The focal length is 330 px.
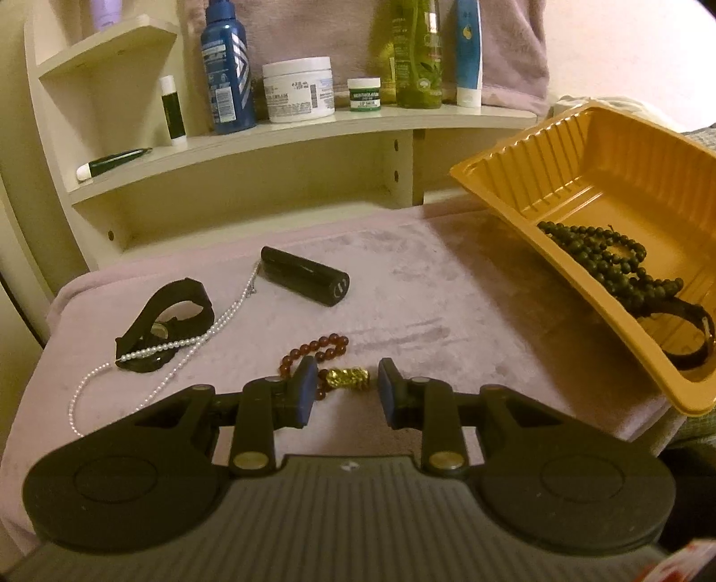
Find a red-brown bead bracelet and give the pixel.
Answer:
(321, 349)

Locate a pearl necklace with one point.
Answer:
[178, 344]

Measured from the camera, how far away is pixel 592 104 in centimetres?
24.6

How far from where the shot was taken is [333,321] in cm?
20.0

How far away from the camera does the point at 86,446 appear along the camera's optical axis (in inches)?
2.01

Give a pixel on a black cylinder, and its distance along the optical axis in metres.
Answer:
(304, 275), 0.217 metres

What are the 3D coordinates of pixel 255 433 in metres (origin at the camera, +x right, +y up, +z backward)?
(-0.022, -0.034, -0.070)

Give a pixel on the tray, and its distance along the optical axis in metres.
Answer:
(582, 188), 0.264 metres

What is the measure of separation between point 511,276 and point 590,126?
8.14 inches

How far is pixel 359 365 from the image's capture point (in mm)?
171

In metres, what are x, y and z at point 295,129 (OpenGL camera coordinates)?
(-0.043, 0.119, -0.241)

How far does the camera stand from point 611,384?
0.140 metres

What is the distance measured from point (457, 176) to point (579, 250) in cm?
11.4

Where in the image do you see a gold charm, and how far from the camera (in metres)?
(347, 378), 0.160 metres

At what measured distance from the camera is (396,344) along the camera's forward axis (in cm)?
18.0

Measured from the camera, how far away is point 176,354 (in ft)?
0.596

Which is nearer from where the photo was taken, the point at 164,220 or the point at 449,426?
the point at 449,426

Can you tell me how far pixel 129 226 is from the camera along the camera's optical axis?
0.328 metres

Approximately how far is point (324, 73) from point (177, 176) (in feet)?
0.623

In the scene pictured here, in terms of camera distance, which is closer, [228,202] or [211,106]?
[211,106]

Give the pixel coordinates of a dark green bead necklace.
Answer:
(613, 259)

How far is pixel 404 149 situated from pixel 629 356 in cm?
25.3

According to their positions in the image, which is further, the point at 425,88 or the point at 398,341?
the point at 425,88
